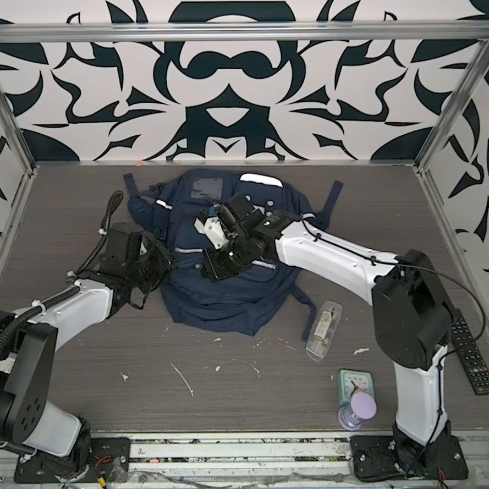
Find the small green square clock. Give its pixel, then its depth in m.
(351, 382), 0.827 m
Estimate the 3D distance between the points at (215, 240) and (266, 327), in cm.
23.8
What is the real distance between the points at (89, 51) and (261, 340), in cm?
78.6
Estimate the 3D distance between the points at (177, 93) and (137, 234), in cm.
51.3
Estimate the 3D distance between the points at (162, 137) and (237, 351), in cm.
63.3
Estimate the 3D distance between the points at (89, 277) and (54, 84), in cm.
63.0
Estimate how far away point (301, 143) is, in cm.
124.5
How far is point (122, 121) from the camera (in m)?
1.168
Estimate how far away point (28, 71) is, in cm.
104.7
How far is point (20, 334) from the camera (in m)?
0.492
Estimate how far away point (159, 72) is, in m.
1.060
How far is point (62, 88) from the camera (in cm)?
109.3
